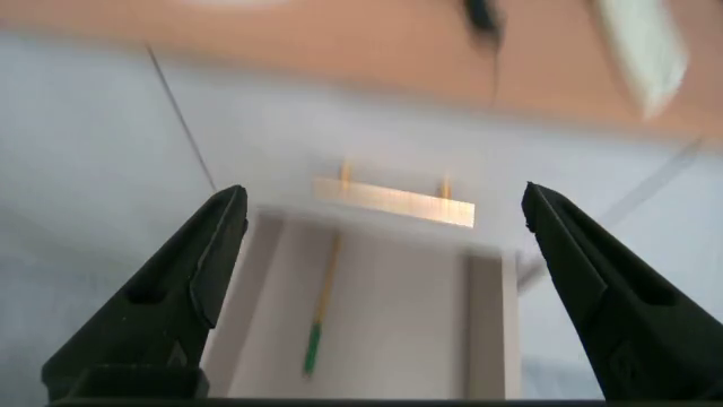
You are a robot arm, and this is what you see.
Question: Checking: how far is the chopsticks at pixel column 320, row 305 from my camera right now?
Answer: The camera is 23.0 inches from the chopsticks at pixel column 320, row 305.

Question: What's the camera depth reading for the surface at column 77, row 299?
Answer: Roughly 35.6 inches.

Question: If I'm looking through this camera, how far away is the surface at column 616, row 39?
Answer: 10.0 inches, roughly.

Question: Based on this photo, what's the distance between the surface at column 616, row 39 and the chopsticks at pixel column 320, row 305?
Answer: Looks like 19.4 inches.

Question: What's the depth to the surface at column 343, row 320?
Answer: Roughly 22.6 inches.

